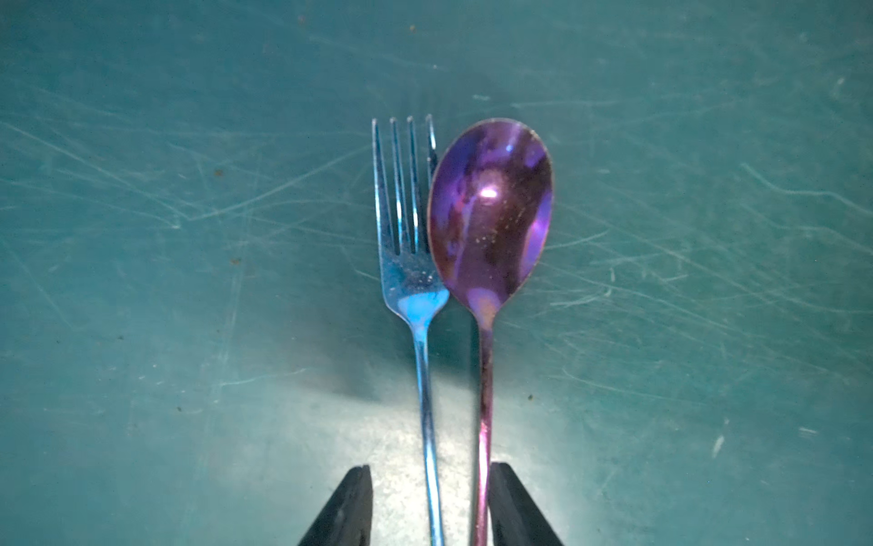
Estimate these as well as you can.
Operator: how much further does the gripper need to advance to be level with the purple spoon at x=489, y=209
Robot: 3.5 centimeters
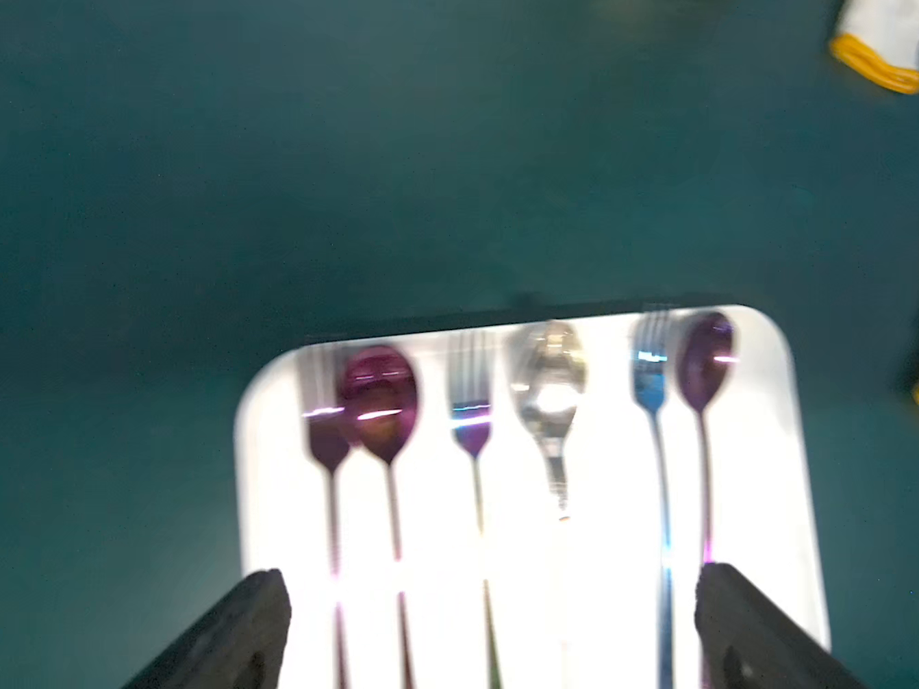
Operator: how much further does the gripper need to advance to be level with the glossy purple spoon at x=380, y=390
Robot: 11.3 centimeters
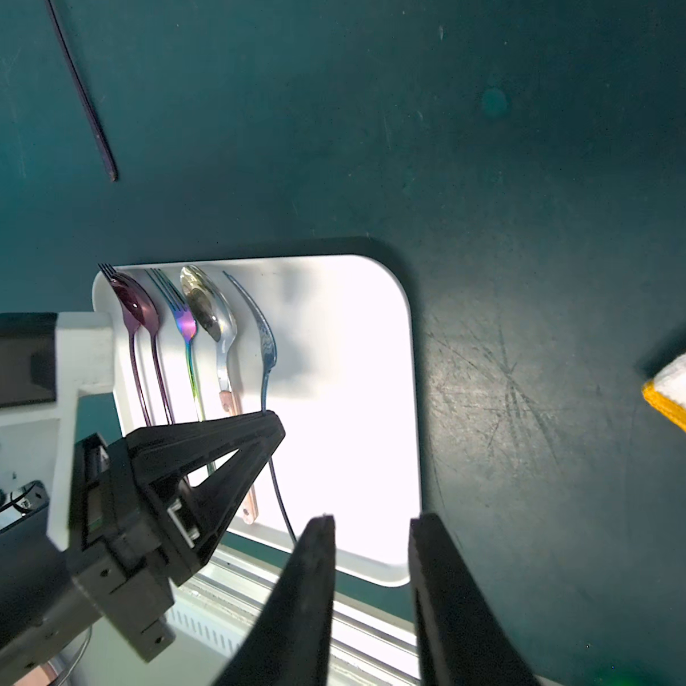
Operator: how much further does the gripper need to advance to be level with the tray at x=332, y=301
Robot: 17.4 centimeters
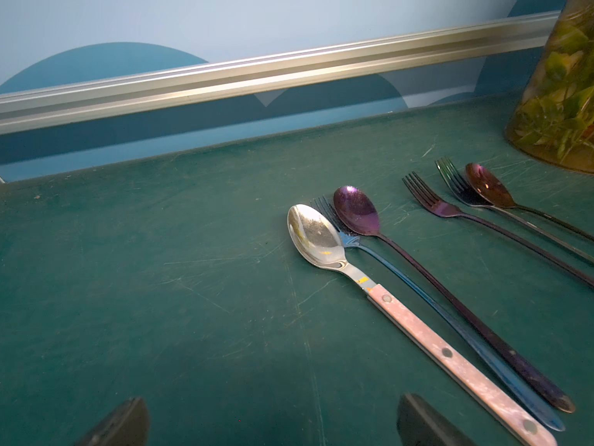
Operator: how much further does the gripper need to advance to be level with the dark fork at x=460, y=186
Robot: 20.2 centimeters
